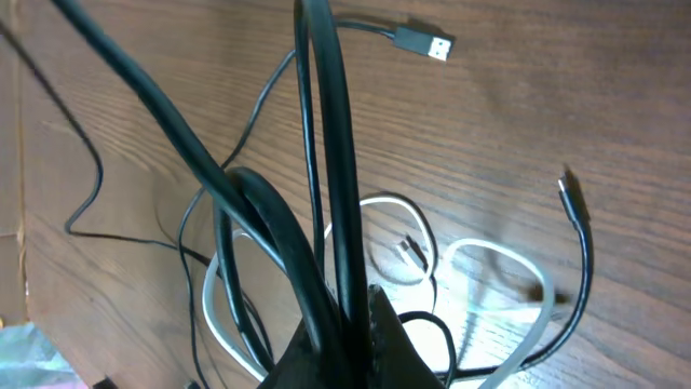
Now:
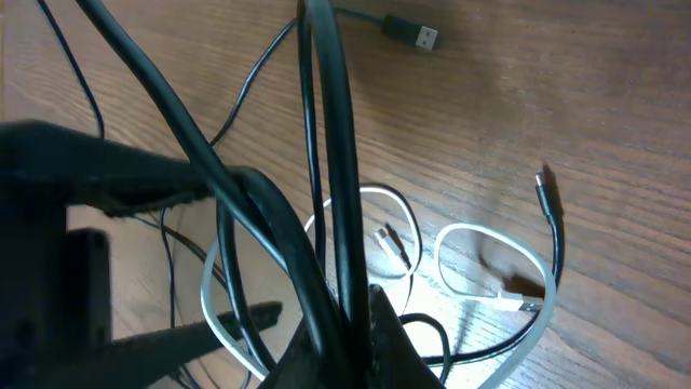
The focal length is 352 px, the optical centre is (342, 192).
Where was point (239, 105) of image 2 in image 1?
[252, 123]
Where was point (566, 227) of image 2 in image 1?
[594, 233]
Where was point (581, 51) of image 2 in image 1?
[601, 53]
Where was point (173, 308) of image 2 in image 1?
[193, 328]
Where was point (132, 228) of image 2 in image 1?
[150, 249]
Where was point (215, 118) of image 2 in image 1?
[229, 137]
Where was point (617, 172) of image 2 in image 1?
[646, 175]
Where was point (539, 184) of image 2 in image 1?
[562, 189]
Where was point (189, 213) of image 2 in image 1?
[206, 232]
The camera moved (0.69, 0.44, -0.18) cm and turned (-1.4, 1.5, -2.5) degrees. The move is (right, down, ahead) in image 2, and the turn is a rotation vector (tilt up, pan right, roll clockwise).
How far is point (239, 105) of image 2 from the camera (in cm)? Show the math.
In image 1: (252, 123)
Lens distortion: small
Without the rotation = (252, 123) rotated by (1.4, -1.5, 2.5) degrees = (245, 109)
Shift in x = 245 - 239 = 6 px, too small to triangulate
Depth ≈ 33.8 cm
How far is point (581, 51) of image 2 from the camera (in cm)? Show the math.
In image 1: (601, 53)
Lens distortion: small
Without the rotation = (601, 53) rotated by (1.4, -1.5, 2.5) degrees = (595, 57)
Shift in x = 595 - 581 = 14 px
Pixels from centre = 595 - 342 = 253 px
Depth = (focal length · move right - pixels from centre · move ahead) / shift = (352 · 0.69 - 253 · (-0.18)) / 14 = (242.88 - (-45.54)) / 14 = 288.42 / 14 = 20.6 cm
